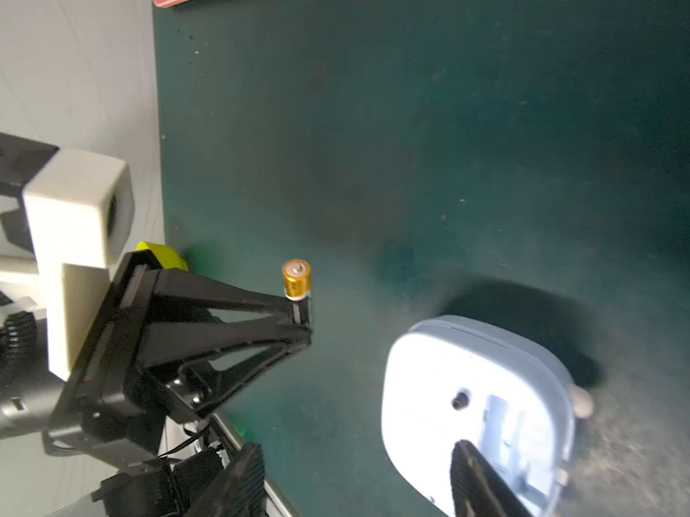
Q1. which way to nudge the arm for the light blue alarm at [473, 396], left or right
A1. right

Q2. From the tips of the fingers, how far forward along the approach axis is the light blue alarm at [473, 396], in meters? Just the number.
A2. 0.052

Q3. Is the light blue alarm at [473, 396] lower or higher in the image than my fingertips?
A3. higher

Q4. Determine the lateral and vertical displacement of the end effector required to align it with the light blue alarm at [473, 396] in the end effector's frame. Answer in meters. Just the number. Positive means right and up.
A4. 0.059, -0.026

